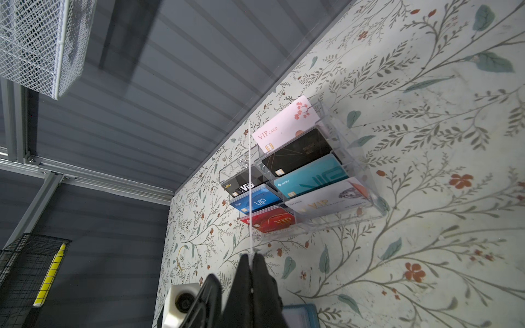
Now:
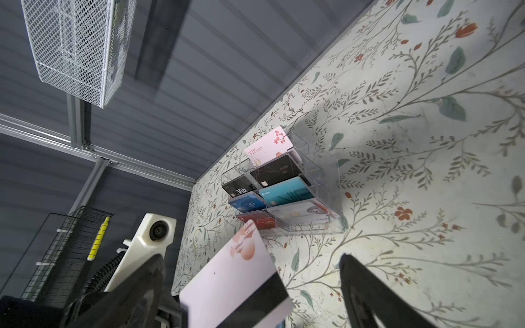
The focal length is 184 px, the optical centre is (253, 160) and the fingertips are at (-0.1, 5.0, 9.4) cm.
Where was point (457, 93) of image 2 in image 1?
[494, 47]
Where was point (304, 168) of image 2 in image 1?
[335, 143]
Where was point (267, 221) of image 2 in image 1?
[281, 219]
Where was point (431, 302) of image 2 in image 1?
out of view
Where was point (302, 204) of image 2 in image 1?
[334, 187]
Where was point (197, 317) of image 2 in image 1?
out of view
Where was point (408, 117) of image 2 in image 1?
[439, 80]
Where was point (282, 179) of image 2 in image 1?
[305, 162]
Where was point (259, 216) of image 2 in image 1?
[272, 214]
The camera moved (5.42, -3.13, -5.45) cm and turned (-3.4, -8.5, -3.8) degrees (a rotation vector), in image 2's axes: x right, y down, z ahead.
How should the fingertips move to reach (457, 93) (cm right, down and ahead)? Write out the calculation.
In image 1: (494, 47)
Lens distortion: small
Corrected for the turn = (494, 47) rotated by (3.4, 8.5, 3.8) degrees = (613, 21)
Shift in x = 613 − 457 = 156 px
Pixels from centre = 613 − 253 = 360 px
Depth = (focal length × move right − pixels from centre × move ahead) ÷ shift = (184 × 5.42 − 360 × (-5.45)) ÷ 156 = (997.28 − (-1962)) ÷ 156 = 2959.28 ÷ 156 = 19.0 cm
Right of the camera ≈ 21.1 cm
Down from the camera ≈ -6.5 cm
Offset = (right, down, depth) − fingertips = (21.1, -6.5, 19.0) − (-0.1, 5.0, 9.4) = (21.2, -11.5, 9.6) cm
Between the fingers? no
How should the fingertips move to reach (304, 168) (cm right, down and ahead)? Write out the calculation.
In image 1: (335, 143)
Lens distortion: small
Corrected for the turn = (335, 143) rotated by (3.4, 8.5, 3.8) degrees = (372, 137)
Shift in x = 372 − 304 = 68 px
Pixels from centre = 372 − 253 = 119 px
Depth = (focal length × move right − pixels from centre × move ahead) ÷ shift = (184 × 5.42 − 119 × (-5.45)) ÷ 68 = (997.28 − (-648.55)) ÷ 68 = 1645.83 ÷ 68 = 24.2 cm
Right of the camera = (x − centre x) × depth ÷ focal length = (304 − 253) × 24.2 ÷ 184 = 6.7 cm
Down from the camera = (y − centre y) × depth ÷ focal length = (168 − 160) × 24.2 ÷ 184 = 1.1 cm
Offset = (right, down, depth) − fingertips = (6.7, 1.1, 24.2) − (-0.1, 5.0, 9.4) = (6.8, -3.9, 14.8) cm
Between the fingers? no
